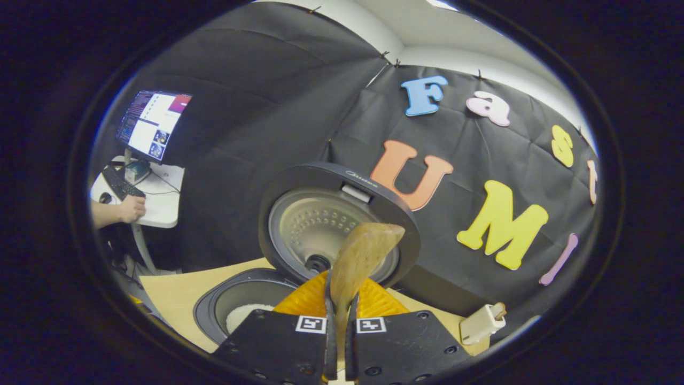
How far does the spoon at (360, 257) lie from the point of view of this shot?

9.6 cm.

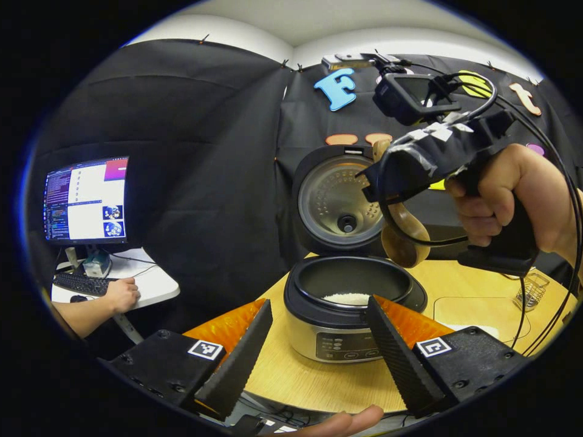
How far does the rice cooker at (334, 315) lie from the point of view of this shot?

19.1 cm.

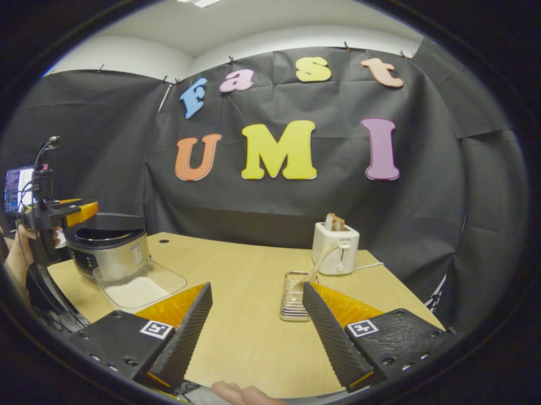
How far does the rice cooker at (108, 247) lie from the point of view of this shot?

32.4 cm.

